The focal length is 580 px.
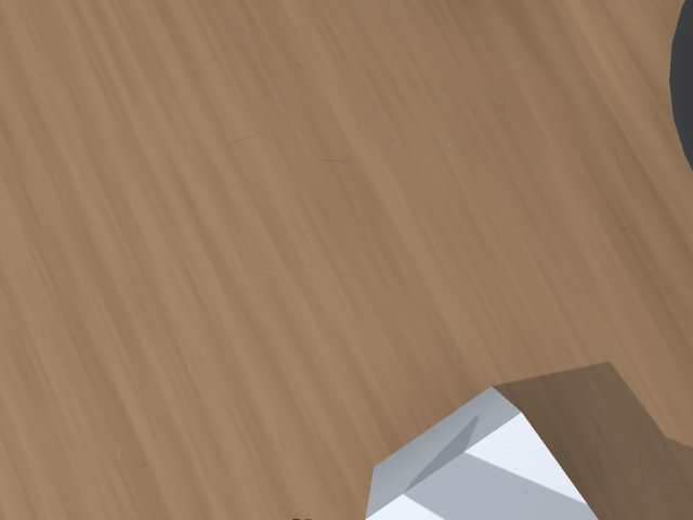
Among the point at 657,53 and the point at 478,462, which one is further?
the point at 657,53

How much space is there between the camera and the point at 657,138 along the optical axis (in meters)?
0.213

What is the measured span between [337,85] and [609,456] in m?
0.171

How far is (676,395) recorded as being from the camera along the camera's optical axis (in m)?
0.205

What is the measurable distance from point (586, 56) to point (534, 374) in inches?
4.76

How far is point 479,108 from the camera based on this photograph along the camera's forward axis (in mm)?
220

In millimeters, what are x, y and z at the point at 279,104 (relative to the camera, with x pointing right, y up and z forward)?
(-26, 61, 228)

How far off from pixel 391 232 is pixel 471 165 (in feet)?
0.130

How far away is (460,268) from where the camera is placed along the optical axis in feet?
0.709

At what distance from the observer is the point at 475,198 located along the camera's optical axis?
0.714 ft

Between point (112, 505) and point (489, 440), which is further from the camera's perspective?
point (112, 505)

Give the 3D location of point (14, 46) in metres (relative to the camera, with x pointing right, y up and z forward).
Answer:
(-0.138, 0.089, 0.240)

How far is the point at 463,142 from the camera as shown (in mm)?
220

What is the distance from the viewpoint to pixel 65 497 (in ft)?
0.731

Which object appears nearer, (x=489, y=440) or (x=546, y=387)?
(x=489, y=440)

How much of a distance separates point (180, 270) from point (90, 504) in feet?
0.315

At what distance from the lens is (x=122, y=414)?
0.733ft

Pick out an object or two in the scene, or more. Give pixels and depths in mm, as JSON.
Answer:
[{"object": "cube", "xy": [475, 471], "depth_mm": 159}]
